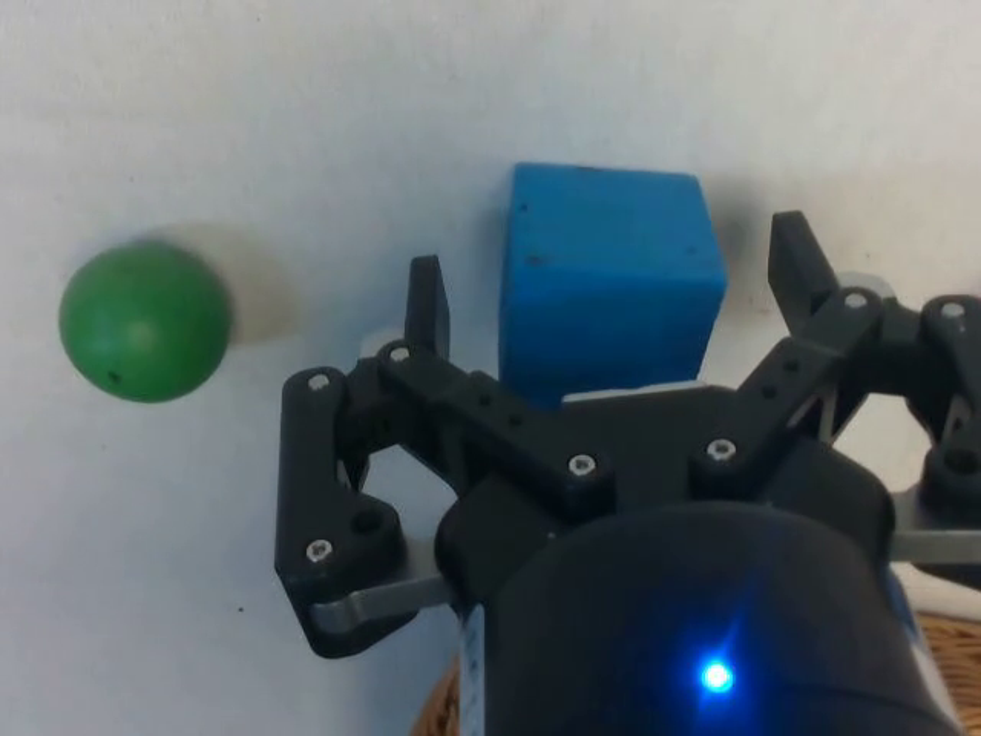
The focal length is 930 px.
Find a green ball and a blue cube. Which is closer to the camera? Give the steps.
Green ball: pixel (144, 319), depth: about 24.1 cm
Blue cube: pixel (612, 273), depth: about 21.3 cm
Compare the depths: 21.3 < 24.1
Closer to the camera: blue cube
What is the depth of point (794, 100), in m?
0.24
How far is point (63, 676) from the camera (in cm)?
41.9
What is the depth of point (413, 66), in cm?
23.5
